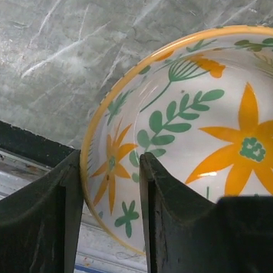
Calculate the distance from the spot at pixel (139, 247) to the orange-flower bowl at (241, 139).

8.4 centimeters

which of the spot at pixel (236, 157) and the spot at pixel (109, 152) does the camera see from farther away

the spot at pixel (236, 157)

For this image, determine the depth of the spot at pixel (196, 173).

18.9 centimeters

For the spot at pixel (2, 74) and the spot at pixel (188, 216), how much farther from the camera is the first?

8.4 centimeters

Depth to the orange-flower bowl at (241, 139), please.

17.9 centimeters

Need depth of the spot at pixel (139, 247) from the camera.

15.8 centimeters

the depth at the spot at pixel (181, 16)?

15.2 centimeters

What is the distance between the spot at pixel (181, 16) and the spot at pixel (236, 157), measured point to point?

8.8 centimeters

